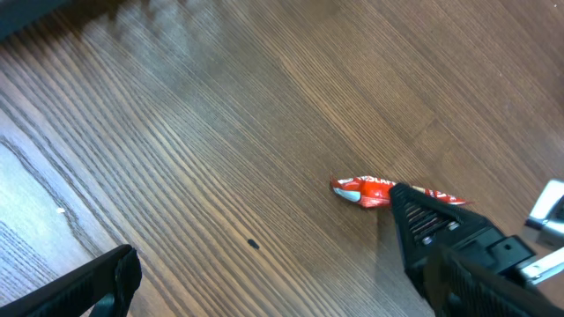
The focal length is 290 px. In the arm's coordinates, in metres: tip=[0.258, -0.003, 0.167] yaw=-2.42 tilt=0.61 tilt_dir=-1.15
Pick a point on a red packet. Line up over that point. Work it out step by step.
Red packet: at (365, 189)
Spot straight below the gripper: (241, 217)
Gap right in the picture ≈ 0.115 m
Gap up in the picture ≈ 0.026 m
Picture right, in the arm's axes = (cos(yaw), sin(yaw)) = (cos(-2.42), sin(-2.42)) = (-0.751, -0.661)
Picture up, in the arm's axes = (-sin(yaw), cos(yaw)) = (0.661, -0.751)
Move = gap right * picture right + gap up * picture up = 0.115 * (-0.751, -0.661) + 0.026 * (0.661, -0.751) = (-0.069, -0.096) m
New position = tip + move = (0.258, -0.003) + (-0.069, -0.096) = (0.189, -0.099) m
Distance to move = sqrt((-0.069)^2 + (-0.096)^2) = 0.118 m
Lined up before moving (within 0.02 m)? 0.118 >= 0.02, so no
